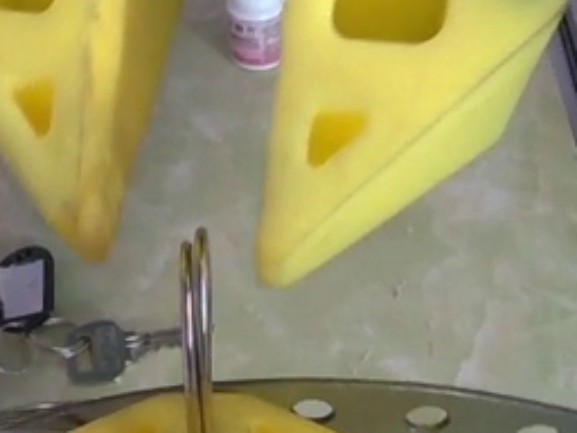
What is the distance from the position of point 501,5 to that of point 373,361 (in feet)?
0.79

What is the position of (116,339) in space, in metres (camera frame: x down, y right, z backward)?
(0.044, -0.062, -0.319)

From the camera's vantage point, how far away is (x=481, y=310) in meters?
0.33

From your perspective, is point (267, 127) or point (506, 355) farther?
point (267, 127)

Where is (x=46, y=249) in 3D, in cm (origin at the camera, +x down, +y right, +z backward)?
(1.3, -9.6, -34.8)

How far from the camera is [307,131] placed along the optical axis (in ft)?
0.28

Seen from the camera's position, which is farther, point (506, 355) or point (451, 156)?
point (506, 355)

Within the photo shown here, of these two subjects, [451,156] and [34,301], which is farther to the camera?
[34,301]

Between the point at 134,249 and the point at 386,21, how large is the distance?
271 mm

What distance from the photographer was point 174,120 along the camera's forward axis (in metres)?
0.40

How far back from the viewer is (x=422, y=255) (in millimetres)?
345

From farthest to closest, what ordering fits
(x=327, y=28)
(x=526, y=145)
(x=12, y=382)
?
(x=526, y=145)
(x=12, y=382)
(x=327, y=28)

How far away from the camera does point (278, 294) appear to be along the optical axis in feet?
1.10

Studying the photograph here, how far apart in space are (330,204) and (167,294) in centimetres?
25.8

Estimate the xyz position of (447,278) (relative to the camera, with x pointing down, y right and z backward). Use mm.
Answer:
(22, 57, -338)

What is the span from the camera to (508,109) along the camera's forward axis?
0.298 ft

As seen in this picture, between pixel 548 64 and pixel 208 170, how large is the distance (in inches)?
6.63

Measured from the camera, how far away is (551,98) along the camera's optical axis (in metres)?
0.41

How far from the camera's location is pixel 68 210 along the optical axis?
0.285ft

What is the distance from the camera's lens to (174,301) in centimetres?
33.3

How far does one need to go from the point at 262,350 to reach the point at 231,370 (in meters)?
0.01

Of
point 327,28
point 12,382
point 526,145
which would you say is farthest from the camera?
point 526,145

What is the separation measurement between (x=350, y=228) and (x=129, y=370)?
239mm
